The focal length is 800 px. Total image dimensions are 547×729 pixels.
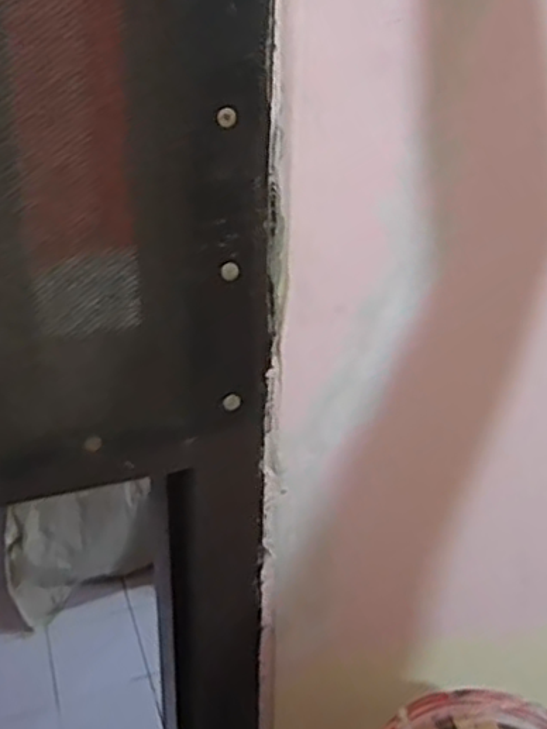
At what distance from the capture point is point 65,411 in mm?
416

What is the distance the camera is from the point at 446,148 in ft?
1.395

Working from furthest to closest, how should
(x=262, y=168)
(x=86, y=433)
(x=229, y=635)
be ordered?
(x=229, y=635), (x=86, y=433), (x=262, y=168)

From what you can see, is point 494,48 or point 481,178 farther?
point 481,178

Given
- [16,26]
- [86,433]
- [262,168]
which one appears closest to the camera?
[16,26]

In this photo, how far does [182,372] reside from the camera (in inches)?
16.86

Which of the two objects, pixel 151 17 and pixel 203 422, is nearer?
pixel 151 17

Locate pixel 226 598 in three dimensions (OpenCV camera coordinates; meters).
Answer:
(-0.031, 0.149, 0.528)

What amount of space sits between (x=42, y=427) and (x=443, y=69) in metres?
0.278

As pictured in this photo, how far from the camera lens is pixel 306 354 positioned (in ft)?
1.485

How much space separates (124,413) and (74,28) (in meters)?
0.199

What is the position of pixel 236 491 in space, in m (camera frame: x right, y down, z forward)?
(-0.023, 0.074, 0.484)

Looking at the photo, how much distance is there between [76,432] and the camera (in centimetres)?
42.6

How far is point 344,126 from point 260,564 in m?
0.280

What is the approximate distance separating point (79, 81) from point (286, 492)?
0.901 feet

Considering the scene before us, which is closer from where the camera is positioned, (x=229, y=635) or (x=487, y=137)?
(x=487, y=137)

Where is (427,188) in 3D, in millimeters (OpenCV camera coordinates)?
(85, -98, 433)

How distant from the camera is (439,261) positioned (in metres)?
0.462

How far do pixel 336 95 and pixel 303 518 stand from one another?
0.265 metres

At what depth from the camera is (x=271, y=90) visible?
1.217 feet

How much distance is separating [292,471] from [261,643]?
0.144 metres

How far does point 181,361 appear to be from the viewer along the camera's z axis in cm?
42.4

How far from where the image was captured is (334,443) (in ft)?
1.605
